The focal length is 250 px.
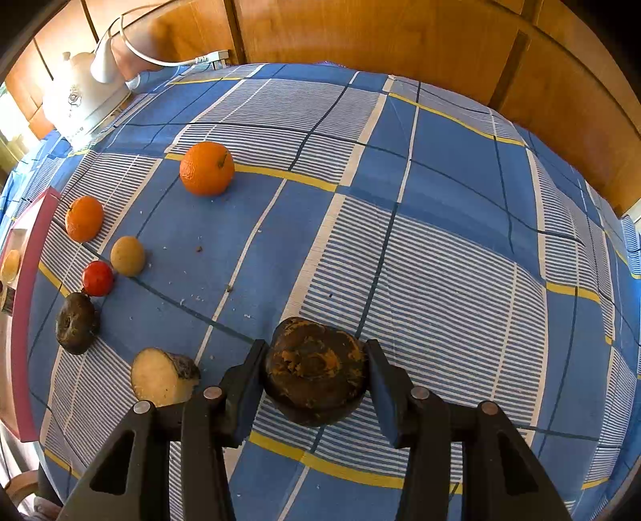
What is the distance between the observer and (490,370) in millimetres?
112

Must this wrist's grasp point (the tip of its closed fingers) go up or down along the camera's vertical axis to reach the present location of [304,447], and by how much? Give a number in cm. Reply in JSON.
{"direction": "down", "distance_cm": 4.7}

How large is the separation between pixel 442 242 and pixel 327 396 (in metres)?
0.115

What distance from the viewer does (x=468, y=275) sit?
0.132 m

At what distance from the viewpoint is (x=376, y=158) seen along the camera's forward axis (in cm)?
16.2

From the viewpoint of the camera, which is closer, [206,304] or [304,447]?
[304,447]

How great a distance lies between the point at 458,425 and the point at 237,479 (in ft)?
0.366

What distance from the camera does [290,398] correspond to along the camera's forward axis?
9.0 cm

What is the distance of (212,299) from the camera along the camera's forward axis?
132 mm

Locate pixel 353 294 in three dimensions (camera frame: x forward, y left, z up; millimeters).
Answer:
(131, -21, -8)

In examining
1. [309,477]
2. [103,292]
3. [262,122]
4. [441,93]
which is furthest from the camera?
[441,93]

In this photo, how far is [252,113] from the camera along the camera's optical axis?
19.0cm

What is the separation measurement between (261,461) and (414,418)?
0.084 meters

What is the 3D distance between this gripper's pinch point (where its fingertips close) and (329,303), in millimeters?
25

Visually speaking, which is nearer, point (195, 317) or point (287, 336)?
point (287, 336)

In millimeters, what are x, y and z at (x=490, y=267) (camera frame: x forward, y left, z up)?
(134, -116, 9)

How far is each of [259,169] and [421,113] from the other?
0.564 feet

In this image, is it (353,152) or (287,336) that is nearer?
(287,336)

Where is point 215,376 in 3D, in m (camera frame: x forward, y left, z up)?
(0.117, 0.054, -0.052)

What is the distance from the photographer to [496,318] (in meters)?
0.123

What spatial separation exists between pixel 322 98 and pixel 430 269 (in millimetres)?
193

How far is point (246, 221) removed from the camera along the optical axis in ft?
0.489

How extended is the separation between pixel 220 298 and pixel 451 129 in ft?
0.819

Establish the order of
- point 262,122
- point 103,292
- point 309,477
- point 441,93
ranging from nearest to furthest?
point 309,477
point 103,292
point 262,122
point 441,93

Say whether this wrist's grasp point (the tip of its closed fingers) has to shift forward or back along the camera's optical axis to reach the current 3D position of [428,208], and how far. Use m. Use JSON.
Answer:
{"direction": "forward", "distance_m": 0.019}

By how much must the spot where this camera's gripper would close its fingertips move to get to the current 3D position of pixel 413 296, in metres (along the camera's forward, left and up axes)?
(0.000, -0.053, 0.027)

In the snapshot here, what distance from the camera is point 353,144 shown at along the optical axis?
0.168 m
